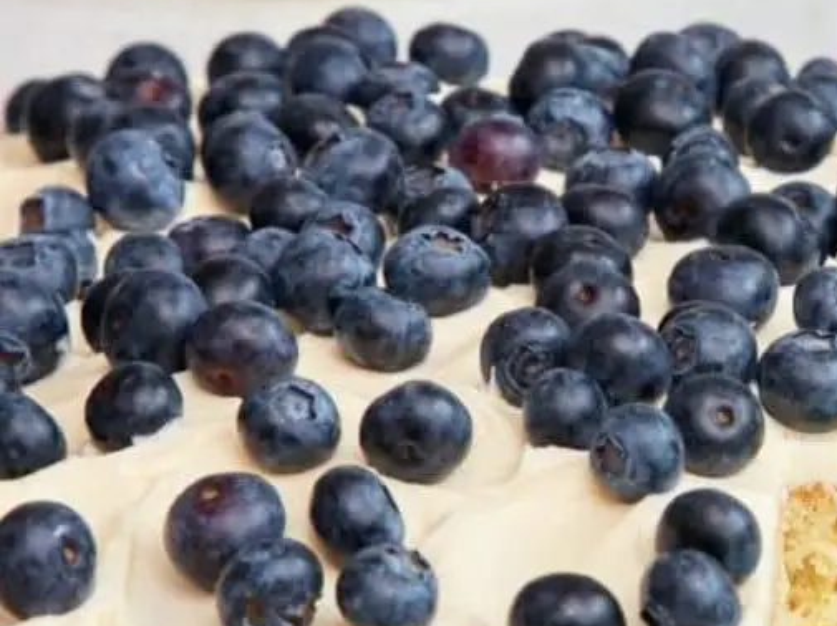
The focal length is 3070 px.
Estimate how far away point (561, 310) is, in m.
0.441
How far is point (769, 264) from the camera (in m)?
0.455
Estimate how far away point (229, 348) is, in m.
0.426
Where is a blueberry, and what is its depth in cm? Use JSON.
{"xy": [221, 524], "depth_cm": 39.3}
